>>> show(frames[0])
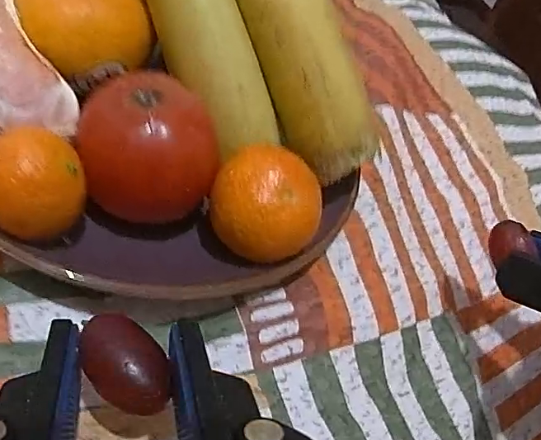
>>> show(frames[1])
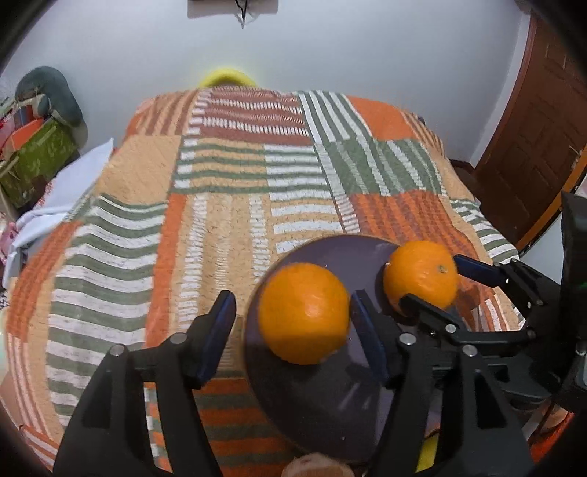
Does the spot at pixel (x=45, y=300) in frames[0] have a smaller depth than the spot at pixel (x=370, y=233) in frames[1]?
yes

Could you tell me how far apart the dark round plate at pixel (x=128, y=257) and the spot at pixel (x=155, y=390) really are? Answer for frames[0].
approx. 5.4 cm

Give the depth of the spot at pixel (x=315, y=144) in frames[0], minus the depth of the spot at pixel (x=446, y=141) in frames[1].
-121.1 cm

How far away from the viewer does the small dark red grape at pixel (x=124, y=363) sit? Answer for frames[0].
approx. 11.1 cm

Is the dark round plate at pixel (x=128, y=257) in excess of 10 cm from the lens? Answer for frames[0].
yes

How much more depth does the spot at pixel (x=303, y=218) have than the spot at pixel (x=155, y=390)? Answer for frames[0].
approx. 4.7 cm

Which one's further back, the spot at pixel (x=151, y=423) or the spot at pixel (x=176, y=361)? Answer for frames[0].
the spot at pixel (x=151, y=423)

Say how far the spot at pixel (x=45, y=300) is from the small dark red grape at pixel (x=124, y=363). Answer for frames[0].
approx. 5.2 cm

